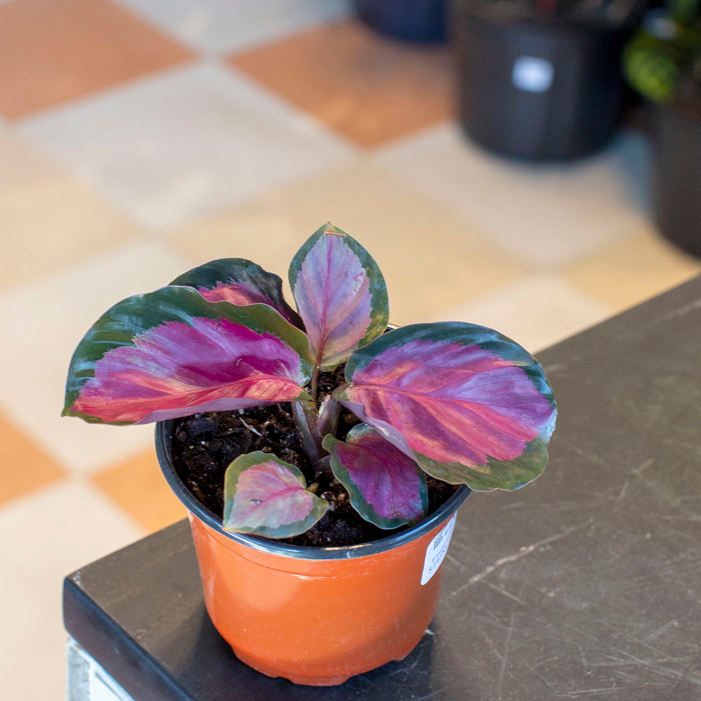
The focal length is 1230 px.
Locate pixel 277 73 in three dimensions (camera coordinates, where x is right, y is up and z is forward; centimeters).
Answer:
(-18, 69, 309)

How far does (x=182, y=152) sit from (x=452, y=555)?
208 cm

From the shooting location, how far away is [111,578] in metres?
0.81

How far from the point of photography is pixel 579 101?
271 centimetres

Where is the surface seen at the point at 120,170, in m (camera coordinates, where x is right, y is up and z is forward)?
(-0.51, 0.40, 2.73)

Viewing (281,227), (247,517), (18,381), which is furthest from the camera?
(281,227)

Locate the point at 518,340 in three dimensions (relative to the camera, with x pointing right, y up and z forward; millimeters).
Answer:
(320, 19, 2360)

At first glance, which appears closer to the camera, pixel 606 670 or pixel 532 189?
pixel 606 670

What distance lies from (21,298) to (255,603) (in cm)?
177

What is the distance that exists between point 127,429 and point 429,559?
144 centimetres

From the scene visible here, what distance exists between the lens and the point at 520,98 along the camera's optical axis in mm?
2702

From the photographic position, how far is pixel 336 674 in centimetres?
74

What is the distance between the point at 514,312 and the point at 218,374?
1.81 metres

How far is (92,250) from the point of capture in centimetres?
249

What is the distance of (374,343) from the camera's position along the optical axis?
65 centimetres

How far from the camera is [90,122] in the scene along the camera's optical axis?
2.87 m

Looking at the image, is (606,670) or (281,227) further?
(281,227)

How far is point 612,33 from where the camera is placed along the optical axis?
2628mm

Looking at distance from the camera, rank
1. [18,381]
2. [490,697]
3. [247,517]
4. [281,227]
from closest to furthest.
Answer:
1. [247,517]
2. [490,697]
3. [18,381]
4. [281,227]

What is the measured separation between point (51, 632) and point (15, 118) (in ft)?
4.93

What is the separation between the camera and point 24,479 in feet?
6.52

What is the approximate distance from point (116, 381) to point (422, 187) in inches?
85.6

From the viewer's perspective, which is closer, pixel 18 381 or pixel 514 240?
pixel 18 381
